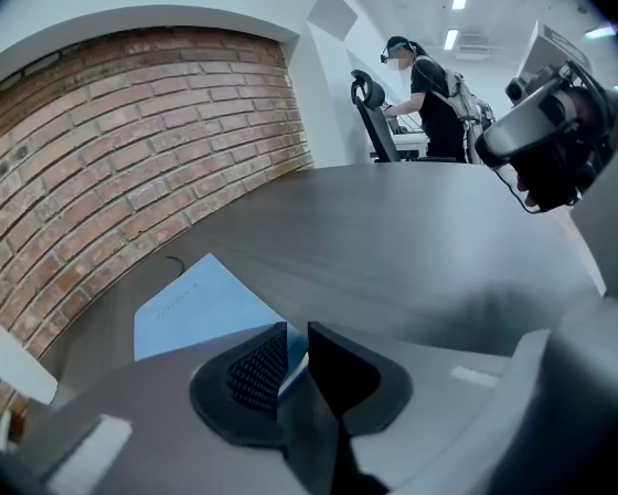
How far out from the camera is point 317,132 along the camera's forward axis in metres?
0.76

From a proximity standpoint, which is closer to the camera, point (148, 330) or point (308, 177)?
point (148, 330)

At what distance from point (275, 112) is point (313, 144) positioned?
0.891 ft

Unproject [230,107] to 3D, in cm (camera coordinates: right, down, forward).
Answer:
(-27.0, -50.1, 44.9)

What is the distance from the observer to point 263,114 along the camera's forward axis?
0.56m

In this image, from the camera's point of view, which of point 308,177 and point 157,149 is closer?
point 157,149

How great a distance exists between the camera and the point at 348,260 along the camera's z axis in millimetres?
186

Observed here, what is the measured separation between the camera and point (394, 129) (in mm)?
2260

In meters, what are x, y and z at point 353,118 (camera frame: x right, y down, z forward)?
(0.249, -0.683, 0.751)

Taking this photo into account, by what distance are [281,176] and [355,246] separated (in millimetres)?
592

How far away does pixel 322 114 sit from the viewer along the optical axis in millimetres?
689

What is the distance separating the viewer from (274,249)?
0.781 ft

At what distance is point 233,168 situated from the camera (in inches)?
20.47

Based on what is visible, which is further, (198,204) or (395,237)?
(198,204)

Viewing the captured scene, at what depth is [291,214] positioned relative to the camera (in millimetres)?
323

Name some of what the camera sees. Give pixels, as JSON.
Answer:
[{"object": "red brick wall", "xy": [105, 153]}]

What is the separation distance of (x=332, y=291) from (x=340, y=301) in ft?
0.04

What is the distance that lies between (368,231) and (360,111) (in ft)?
2.04
